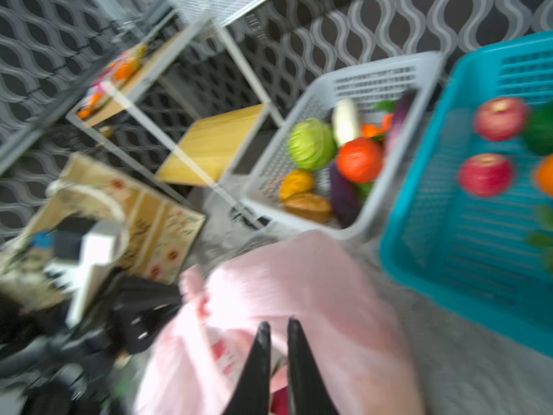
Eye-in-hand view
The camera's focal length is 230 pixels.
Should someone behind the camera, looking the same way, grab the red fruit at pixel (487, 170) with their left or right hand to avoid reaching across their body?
right
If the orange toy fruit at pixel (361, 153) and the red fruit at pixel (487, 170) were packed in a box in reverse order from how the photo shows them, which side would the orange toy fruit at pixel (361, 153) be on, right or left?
right
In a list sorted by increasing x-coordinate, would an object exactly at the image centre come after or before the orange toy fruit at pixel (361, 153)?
before
